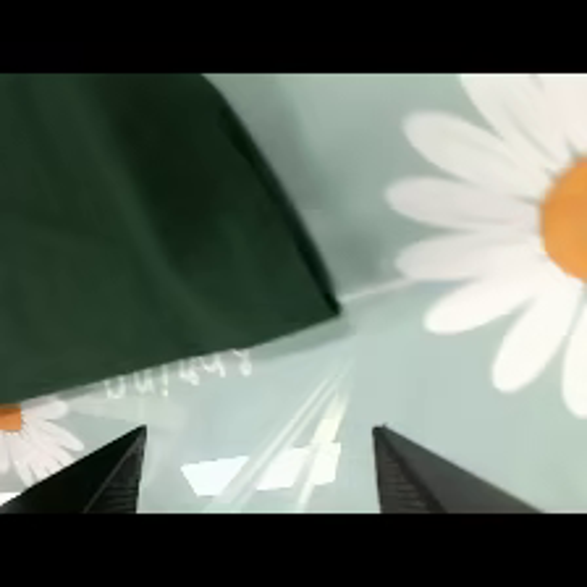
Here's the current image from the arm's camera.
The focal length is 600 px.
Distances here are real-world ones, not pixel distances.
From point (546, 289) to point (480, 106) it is 0.06 m.
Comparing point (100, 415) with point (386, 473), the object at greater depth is point (100, 415).
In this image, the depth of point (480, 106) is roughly 0.16 m.
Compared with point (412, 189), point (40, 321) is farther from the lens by 0.12 m.
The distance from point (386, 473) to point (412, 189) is 0.09 m.
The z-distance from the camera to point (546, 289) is 0.18 m.
